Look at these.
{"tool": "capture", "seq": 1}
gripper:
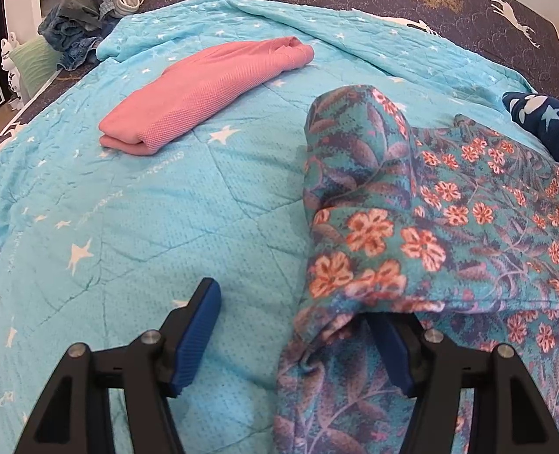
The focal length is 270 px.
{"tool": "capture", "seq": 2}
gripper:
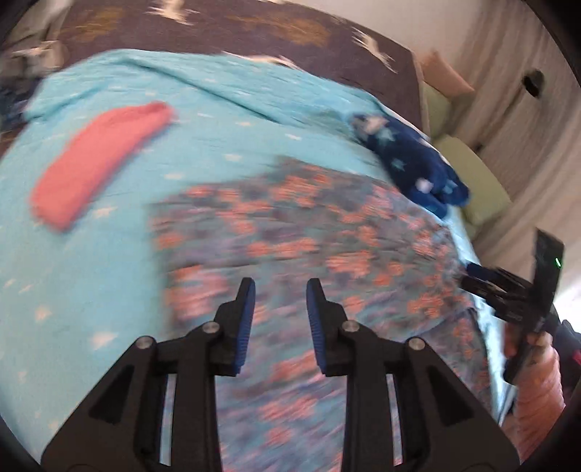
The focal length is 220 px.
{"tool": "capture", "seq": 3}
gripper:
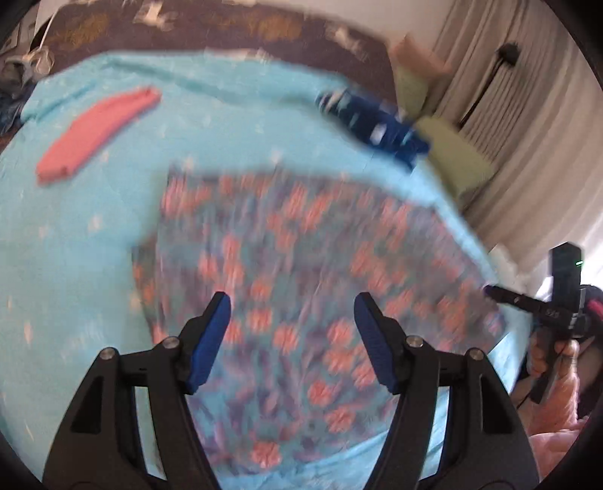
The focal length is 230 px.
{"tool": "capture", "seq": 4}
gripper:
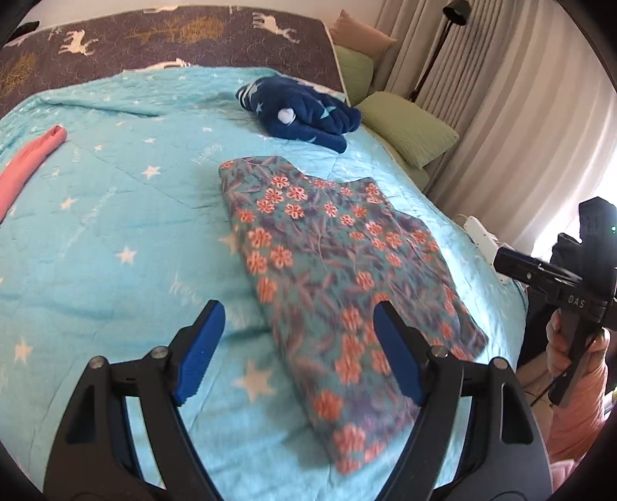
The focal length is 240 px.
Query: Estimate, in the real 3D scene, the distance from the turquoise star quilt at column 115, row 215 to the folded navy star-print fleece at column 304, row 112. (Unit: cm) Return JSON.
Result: {"answer_cm": 34.1}
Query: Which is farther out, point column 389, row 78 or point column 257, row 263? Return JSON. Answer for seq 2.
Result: {"answer": "point column 389, row 78"}
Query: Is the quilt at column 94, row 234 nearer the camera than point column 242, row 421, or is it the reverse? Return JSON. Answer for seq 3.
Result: {"answer": "point column 242, row 421"}
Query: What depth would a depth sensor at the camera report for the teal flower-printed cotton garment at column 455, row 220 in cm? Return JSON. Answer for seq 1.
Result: {"answer_cm": 13.7}
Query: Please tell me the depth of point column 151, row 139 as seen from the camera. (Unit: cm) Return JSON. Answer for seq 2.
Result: {"answer_cm": 28.6}
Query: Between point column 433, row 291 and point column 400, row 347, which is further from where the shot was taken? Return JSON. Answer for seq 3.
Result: {"answer": "point column 433, row 291"}
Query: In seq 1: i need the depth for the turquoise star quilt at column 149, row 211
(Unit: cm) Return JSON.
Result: {"answer_cm": 15.8}
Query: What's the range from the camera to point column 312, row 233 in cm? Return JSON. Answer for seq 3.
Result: {"answer_cm": 22.8}
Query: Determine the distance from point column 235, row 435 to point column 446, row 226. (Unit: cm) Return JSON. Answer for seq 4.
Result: {"answer_cm": 59.7}
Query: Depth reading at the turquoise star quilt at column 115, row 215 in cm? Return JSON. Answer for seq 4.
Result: {"answer_cm": 18.8}
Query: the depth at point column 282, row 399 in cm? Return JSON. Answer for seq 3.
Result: {"answer_cm": 12.4}
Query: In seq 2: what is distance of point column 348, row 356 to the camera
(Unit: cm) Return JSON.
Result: {"answer_cm": 6.6}
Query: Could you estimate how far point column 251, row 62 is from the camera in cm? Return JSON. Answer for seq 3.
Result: {"answer_cm": 65.2}
